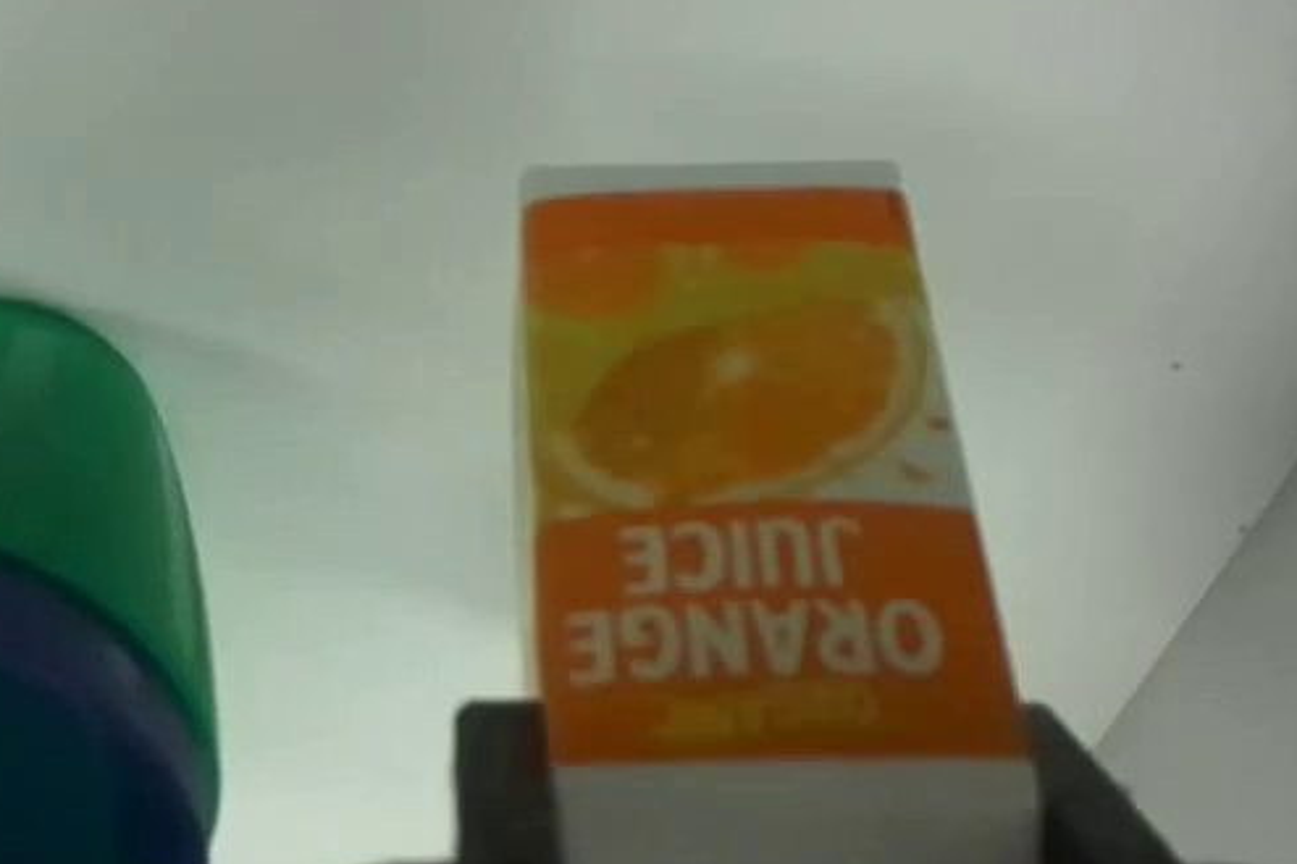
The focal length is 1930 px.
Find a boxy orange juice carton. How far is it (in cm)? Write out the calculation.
Position in the image: (770, 665)
Edges: (548, 732), (1006, 664)
Size in the image = sqrt((1006 - 548)^2 + (732 - 664)^2) = 463 px
Actual size ≈ 3.9 cm
Depth = focal length * actual size / size in the image = 1930 * 3.9 / 463 = 16.3 cm
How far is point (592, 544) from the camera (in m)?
0.17
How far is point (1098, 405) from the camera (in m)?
0.28
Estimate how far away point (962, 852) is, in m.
0.15
